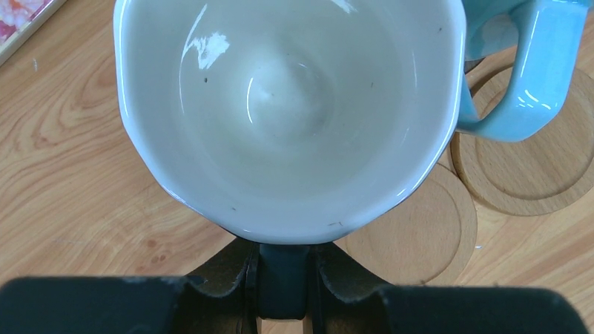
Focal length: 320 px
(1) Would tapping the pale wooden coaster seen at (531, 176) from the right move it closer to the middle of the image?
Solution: Yes.
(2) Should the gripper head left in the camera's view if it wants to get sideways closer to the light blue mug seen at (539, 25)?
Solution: No.
